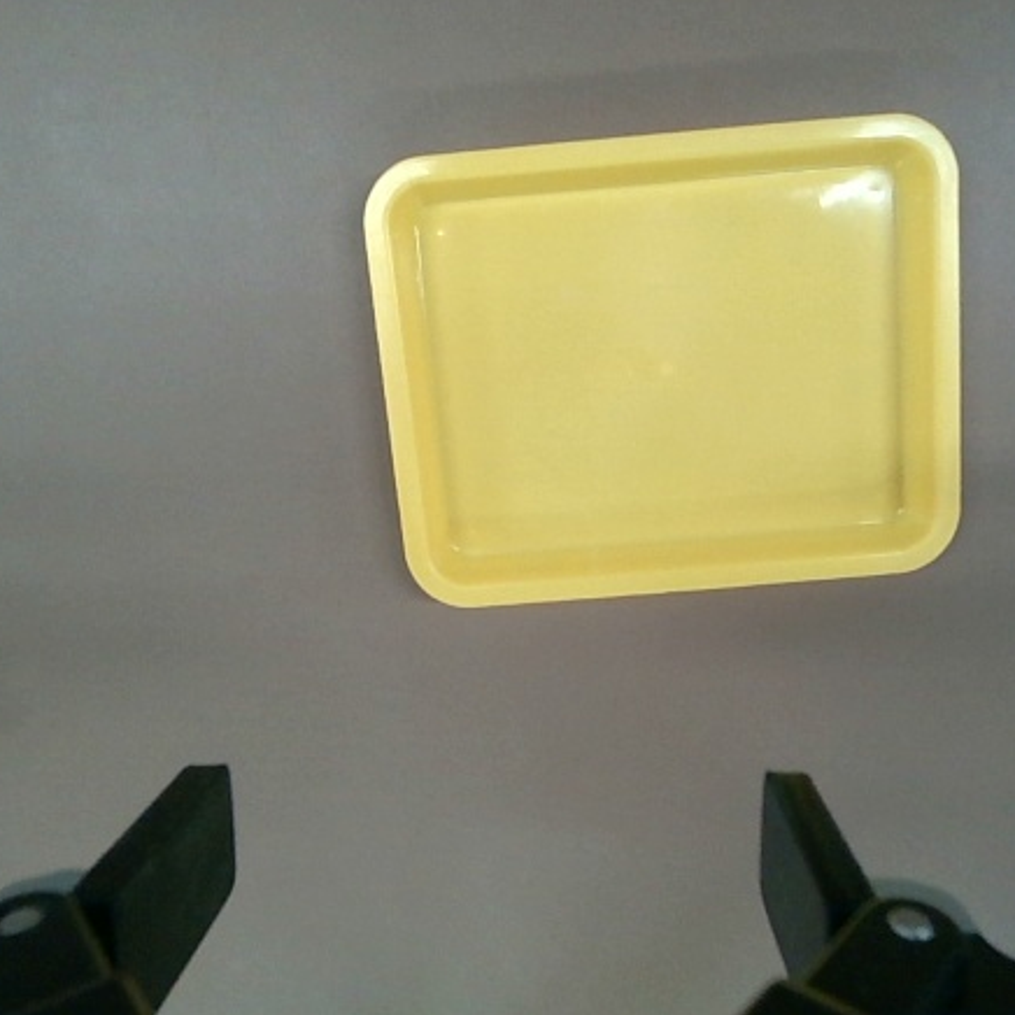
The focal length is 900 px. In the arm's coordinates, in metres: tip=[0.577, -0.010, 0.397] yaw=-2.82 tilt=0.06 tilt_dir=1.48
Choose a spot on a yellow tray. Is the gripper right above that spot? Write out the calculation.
Yellow tray: pixel (671, 352)
Where the gripper would land: (558, 450)
Offset right in the image: about 0.068 m
Offset up in the image: about 0.059 m
Image right, in the arm's axes = (cos(yaw), sin(yaw)) = (cos(-2.82), sin(-2.82)) = (-0.949, -0.316)
Image up, in the arm's axes = (-sin(yaw), cos(yaw)) = (0.316, -0.949)
Move = offset right * image right + offset up * image up = 0.068 * (-0.949, -0.316) + 0.059 * (0.316, -0.949) = (-0.046, -0.077) m
Goal = tip + move = (0.577, -0.010) + (-0.046, -0.077) = (0.531, -0.087) m
Length of the move = sqrt((-0.046)^2 + (-0.077)^2) = 0.090 m
Lined up (within 0.02 m)? 0.090 >= 0.02, so no
